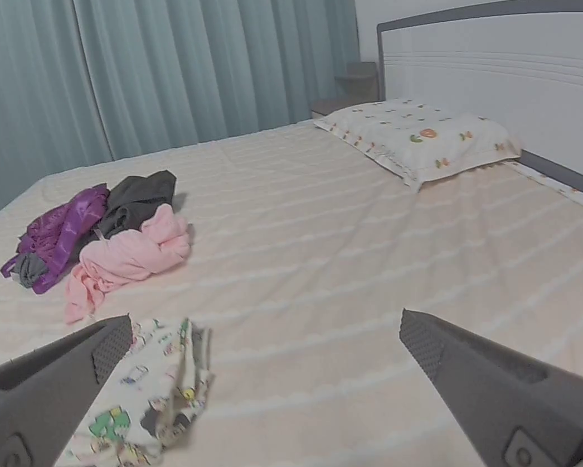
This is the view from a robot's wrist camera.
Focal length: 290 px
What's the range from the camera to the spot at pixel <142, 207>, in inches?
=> Close to 24.3 inches.
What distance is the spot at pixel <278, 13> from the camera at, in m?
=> Roughly 1.344 meters from the viewpoint.
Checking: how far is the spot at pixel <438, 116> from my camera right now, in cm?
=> I'd estimate 83.7 centimeters.
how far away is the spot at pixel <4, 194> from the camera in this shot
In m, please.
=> About 1.465 meters from the camera.
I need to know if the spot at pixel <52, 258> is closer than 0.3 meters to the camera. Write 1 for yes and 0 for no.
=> 0
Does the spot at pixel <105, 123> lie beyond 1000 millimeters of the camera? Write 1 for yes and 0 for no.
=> 1
